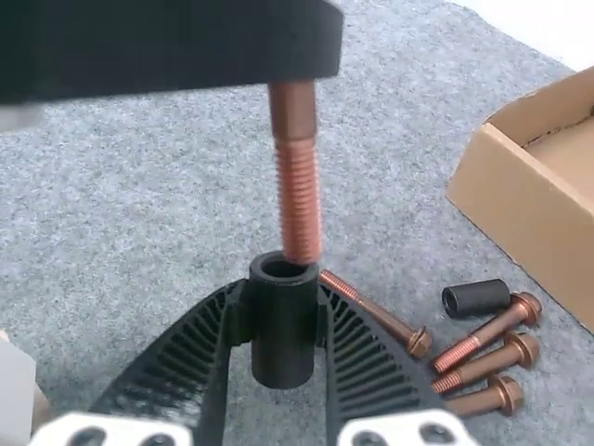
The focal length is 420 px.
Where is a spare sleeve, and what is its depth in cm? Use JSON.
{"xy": [476, 297], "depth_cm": 24.1}
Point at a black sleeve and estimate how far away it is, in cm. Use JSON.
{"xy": [283, 352], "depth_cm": 12.4}
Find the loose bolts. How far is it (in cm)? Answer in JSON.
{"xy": [483, 358], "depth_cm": 22.7}
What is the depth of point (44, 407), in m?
0.20
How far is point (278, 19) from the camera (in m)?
0.06
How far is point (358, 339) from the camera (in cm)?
10.3
